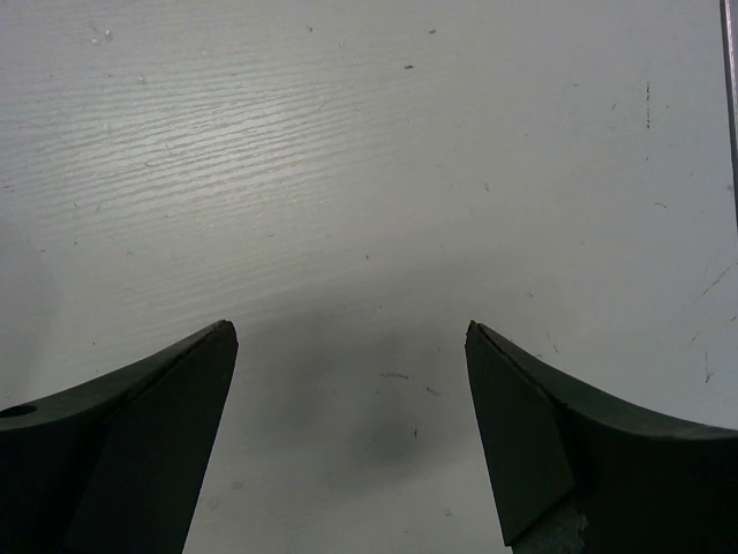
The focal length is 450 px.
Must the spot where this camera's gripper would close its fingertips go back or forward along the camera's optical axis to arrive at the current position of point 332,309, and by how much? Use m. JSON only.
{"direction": "forward", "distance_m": 0.087}

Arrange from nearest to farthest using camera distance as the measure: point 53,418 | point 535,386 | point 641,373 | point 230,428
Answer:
point 53,418
point 535,386
point 230,428
point 641,373

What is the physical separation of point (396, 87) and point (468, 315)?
0.416 feet

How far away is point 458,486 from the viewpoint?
0.26 metres

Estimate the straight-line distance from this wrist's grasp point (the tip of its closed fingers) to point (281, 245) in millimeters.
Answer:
94

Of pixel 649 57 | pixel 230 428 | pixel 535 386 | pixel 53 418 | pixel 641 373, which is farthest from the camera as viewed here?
pixel 641 373

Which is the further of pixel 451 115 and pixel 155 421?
pixel 451 115

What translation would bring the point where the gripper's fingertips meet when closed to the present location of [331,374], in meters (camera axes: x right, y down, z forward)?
(-0.014, 0.032, 0.091)

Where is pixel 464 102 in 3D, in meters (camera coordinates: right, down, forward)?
(0.050, -0.095, 0.236)

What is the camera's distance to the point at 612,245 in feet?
0.86

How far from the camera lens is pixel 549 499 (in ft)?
0.27

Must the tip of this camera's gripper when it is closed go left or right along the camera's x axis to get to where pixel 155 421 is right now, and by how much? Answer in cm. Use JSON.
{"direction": "left", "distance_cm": 3.9}

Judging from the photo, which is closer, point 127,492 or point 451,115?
point 127,492

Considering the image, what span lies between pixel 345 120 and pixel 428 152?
4.6cm

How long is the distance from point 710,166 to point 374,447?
0.26 metres

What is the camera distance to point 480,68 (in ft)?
0.77

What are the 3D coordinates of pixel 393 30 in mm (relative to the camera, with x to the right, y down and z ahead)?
(12, -127, 225)

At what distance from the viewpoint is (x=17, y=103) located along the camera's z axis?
198 mm

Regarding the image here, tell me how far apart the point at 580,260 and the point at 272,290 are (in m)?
0.17

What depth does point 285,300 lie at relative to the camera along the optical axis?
231 mm

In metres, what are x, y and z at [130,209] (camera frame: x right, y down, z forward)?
(-0.113, -0.035, 0.212)

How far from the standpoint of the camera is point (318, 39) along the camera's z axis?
0.717 ft

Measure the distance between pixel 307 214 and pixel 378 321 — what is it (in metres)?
0.07

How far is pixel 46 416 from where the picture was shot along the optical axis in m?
0.07

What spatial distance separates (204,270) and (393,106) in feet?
0.41

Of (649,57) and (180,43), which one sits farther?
(649,57)

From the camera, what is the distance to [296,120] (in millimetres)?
221
